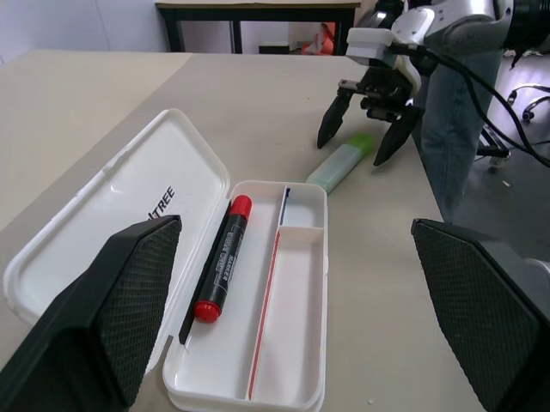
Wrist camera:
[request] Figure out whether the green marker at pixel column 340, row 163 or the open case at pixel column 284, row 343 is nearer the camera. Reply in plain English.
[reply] The nearer to the camera, of the open case at pixel column 284, row 343 and the green marker at pixel column 340, row 163, is the open case.
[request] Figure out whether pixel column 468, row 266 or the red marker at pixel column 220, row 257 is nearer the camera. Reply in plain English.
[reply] The nearer to the camera, of the red marker at pixel column 220, row 257 and pixel column 468, row 266, is pixel column 468, row 266.
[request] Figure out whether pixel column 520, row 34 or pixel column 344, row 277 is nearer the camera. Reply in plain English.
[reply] The nearer to the camera, of pixel column 344, row 277 and pixel column 520, row 34, is pixel column 344, row 277.
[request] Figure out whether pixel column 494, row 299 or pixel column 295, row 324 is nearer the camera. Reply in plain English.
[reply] The nearer to the camera, of pixel column 295, row 324 and pixel column 494, row 299, is pixel column 494, row 299.
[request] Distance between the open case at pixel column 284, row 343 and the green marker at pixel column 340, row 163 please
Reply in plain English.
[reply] Taking depth into account, the open case at pixel column 284, row 343 and the green marker at pixel column 340, row 163 are 20.5 centimeters apart.
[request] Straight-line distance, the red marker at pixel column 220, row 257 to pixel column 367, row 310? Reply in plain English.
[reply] The red marker at pixel column 220, row 257 and pixel column 367, row 310 sit about 10.9 centimeters from each other.
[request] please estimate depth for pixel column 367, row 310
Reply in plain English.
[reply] Along the camera's viewing axis, pixel column 367, row 310 is 22.3 centimeters out.
